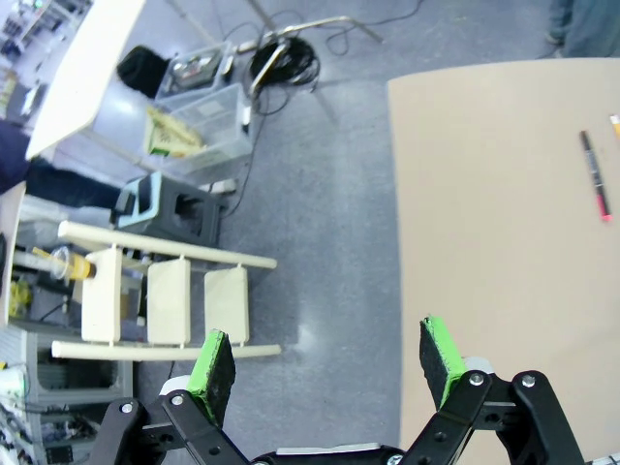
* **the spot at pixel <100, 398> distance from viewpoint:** 4.9 feet
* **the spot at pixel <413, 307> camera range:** 1.4 feet
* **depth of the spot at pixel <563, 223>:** 1.2 feet
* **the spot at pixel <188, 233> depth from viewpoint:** 4.9 feet
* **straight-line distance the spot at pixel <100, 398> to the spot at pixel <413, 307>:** 6.0 feet
